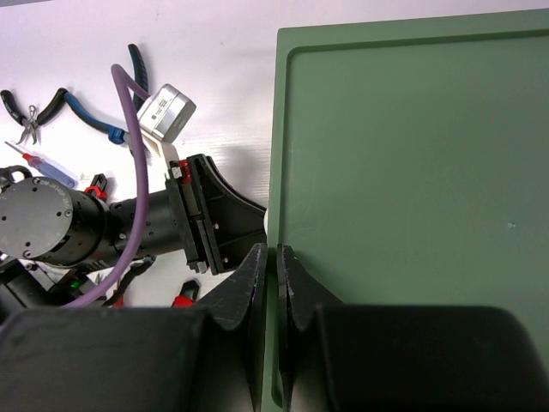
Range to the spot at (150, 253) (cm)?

29.6 cm

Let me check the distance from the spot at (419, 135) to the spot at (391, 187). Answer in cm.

2.6 cm

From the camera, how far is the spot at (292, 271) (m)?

0.107 m

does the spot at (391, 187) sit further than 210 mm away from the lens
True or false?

false

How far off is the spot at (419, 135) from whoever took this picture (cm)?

15.1 cm

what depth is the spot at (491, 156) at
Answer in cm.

14.7 cm

